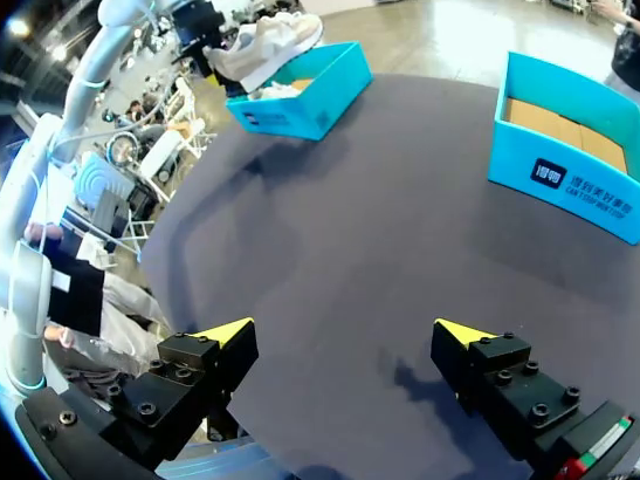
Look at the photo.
### Which would the camera see as farther away: the point at (136,198) or the point at (377,136)?
the point at (136,198)

### How far off is the point at (461,73) from whoever took this picture in millimeters?
approximately 1554 millimeters

### Give the depth of the point at (534,314) relative to the camera. Give it in millimeters.
approximately 248 millimeters

### quick q: the point at (495,64) under 600 millimeters from the cam? (yes/no)
no

